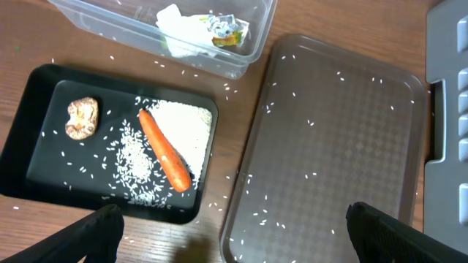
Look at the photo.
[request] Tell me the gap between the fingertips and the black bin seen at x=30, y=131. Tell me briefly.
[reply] My estimate: 38.6 cm.
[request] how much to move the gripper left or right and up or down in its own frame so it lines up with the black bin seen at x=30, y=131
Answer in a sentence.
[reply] Shift 29.7 cm to the left and 7.8 cm down.
